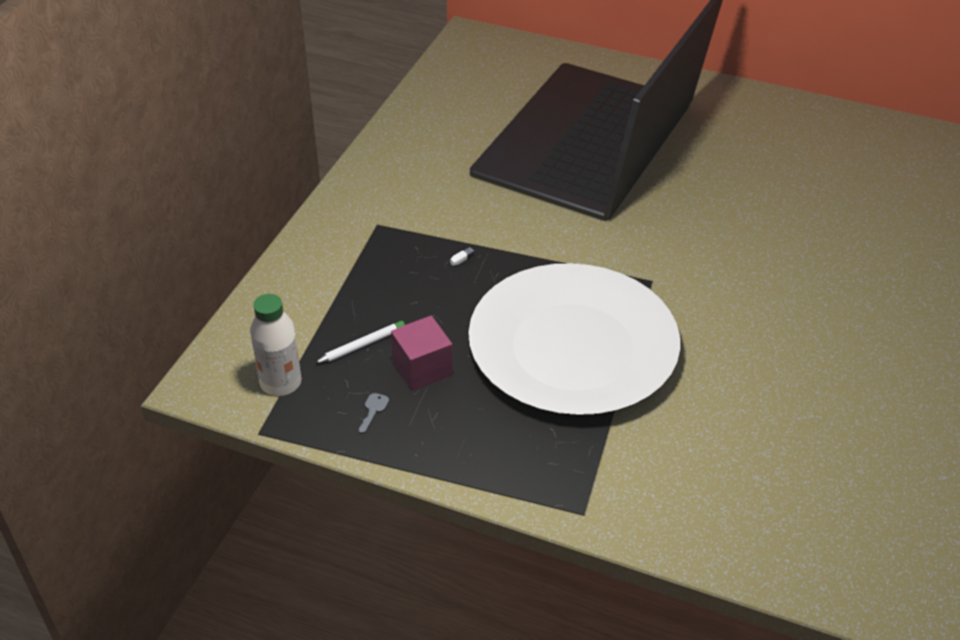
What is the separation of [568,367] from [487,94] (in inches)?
22.04

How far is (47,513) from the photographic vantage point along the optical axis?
1697 millimetres

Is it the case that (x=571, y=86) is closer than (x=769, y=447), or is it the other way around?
(x=769, y=447)

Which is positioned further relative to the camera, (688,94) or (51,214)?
(688,94)

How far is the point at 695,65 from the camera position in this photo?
5.246 ft

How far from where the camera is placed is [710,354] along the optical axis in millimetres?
1349

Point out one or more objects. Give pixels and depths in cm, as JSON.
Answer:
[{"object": "laptop", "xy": [590, 127], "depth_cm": 164.2}, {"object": "pen", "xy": [359, 343], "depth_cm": 134.1}]

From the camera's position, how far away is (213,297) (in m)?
1.99

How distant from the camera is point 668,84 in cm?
148.4

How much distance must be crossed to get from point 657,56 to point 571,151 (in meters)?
0.29

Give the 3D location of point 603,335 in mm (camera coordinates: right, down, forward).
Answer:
(143, 18, 1361)

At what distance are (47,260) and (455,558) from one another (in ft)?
3.42

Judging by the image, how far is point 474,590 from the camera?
2216mm

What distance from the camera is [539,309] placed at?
139.0 cm

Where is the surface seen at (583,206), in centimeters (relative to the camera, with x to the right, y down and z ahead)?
(13.4, -14.7, 151.9)

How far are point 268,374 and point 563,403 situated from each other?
1.055ft

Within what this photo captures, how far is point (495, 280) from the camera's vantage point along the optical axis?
1432 mm

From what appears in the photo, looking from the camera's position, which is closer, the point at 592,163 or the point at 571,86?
the point at 592,163
